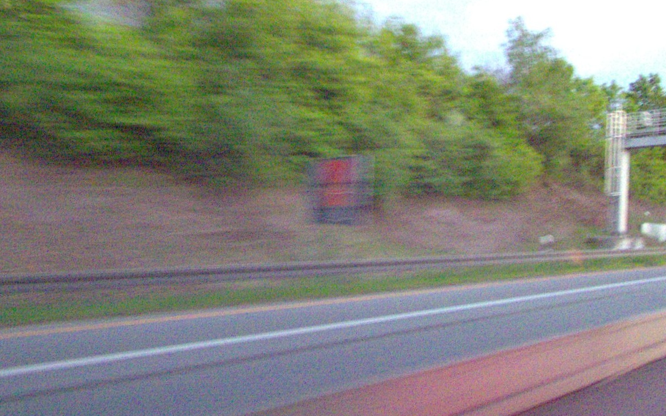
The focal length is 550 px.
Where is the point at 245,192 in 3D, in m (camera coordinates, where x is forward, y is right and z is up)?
(19.55, -3.11, 0.50)

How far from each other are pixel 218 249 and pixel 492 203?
18.2 m

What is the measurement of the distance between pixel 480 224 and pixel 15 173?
19.5 metres

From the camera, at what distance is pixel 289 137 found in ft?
71.0

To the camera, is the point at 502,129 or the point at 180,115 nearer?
the point at 180,115

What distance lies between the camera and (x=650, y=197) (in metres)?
46.0

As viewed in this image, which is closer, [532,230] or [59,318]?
[59,318]

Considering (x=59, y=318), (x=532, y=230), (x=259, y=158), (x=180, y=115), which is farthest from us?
(x=532, y=230)

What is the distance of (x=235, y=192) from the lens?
63.3 ft

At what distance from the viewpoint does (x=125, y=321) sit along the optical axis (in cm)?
899

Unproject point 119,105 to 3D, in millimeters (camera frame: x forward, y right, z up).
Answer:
(18024, -6933, 3203)

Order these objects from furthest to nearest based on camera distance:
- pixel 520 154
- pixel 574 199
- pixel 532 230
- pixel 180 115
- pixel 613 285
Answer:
pixel 574 199 > pixel 520 154 > pixel 532 230 > pixel 180 115 > pixel 613 285

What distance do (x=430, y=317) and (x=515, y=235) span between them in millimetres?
19076

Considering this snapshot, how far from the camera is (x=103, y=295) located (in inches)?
471

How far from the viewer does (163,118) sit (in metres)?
17.3

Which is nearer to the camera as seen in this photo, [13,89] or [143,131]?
[13,89]

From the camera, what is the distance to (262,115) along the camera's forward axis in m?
20.1

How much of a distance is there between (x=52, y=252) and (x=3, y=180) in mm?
3367

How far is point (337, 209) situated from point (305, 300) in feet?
15.5

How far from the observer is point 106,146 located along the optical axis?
16742 millimetres

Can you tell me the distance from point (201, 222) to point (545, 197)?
81.9 ft

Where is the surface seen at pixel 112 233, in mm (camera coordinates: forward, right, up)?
(14715, -5912, -650)

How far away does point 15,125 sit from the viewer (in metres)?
16.9
